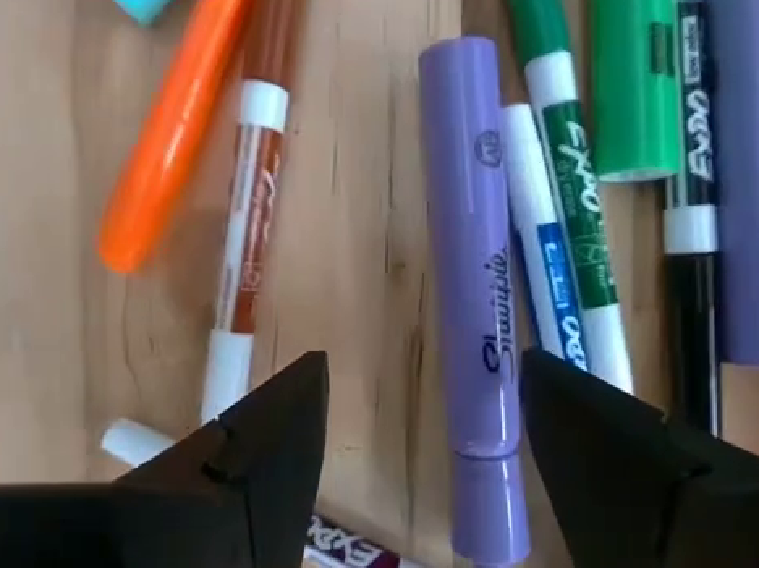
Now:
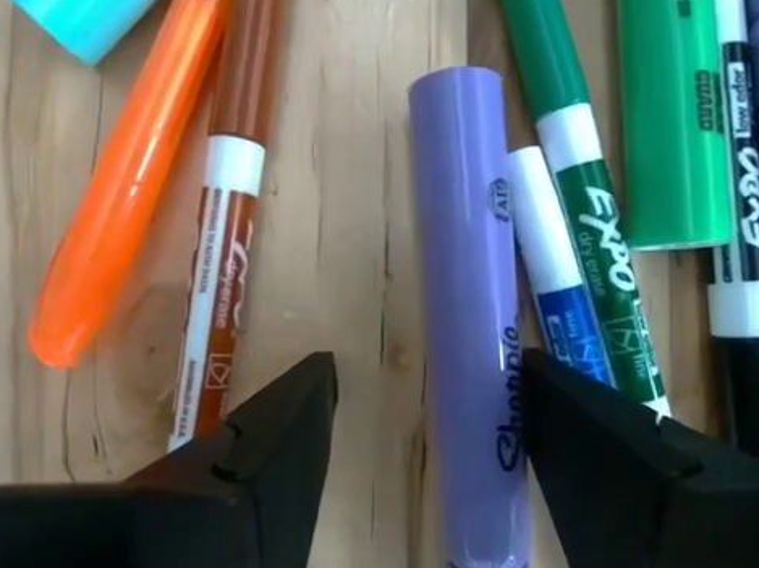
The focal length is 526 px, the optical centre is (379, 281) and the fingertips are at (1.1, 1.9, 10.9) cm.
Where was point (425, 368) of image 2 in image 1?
[423, 283]
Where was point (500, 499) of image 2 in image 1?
[489, 395]
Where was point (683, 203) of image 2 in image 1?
[638, 137]
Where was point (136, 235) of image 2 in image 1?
[183, 165]
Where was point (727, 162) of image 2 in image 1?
[677, 103]
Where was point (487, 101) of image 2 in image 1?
[484, 67]
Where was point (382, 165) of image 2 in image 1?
[387, 109]
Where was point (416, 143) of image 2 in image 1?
[424, 101]
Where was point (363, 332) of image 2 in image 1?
[370, 249]
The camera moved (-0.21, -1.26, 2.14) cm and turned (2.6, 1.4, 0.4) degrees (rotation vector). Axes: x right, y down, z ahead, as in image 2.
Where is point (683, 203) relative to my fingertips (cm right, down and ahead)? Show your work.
In image 1: (638, 137)
Lens distortion: small
Corrected for the turn = (638, 137) rotated by (-2.6, -1.4, -0.4) degrees = (619, 162)
Parallax in x = 619 − 683 = -64 px
Pixels from centre = 619 − 379 = 240 px
Depth = (focal length × move right − pixels from centre × move ahead) / parallax = (526 × (-0.21) − 240 × 2.14) / (-64) = (-110.46 − 513.6) / (-64) = -624.06 / (-64) = 9.8 cm
Right of the camera = (x − centre x) × depth / focal length = (683 − 379) × 9.8 / 526 = 5.7 cm
Down from the camera = (y − centre y) × depth / focal length = (203 − 281) × 9.8 / 526 = -1.5 cm
Offset = (right, down, depth) − fingertips = (5.7, -1.5, 9.8) − (1.1, 1.9, 10.9) = (4.6, -3.4, -1.1) cm
Between the fingers? no
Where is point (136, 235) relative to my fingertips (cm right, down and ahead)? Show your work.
In image 1: (183, 165)
Lens distortion: small
Corrected for the turn = (183, 165) rotated by (-2.6, -1.4, -0.4) degrees = (169, 190)
Parallax in y = 190 − 235 = -45 px
Pixels from centre = 190 − 281 = -91 px
Depth = (focal length × move down − pixels from centre × move ahead) / parallax = (526 × (-1.26) − (-91) × 2.14) / (-45) = (-662.76 − (-194.74)) / (-45) = -468.02 / (-45) = 10.4 cm
Right of the camera = (x − centre x) × depth / focal length = (136 − 379) × 10.4 / 526 = -4.8 cm
Down from the camera = (y − centre y) × depth / focal length = (235 − 281) × 10.4 / 526 = -0.9 cm
Offset = (right, down, depth) − fingertips = (-4.8, -0.9, 10.4) − (1.1, 1.9, 10.9) = (-5.9, -2.8, -0.5) cm
Between the fingers? no
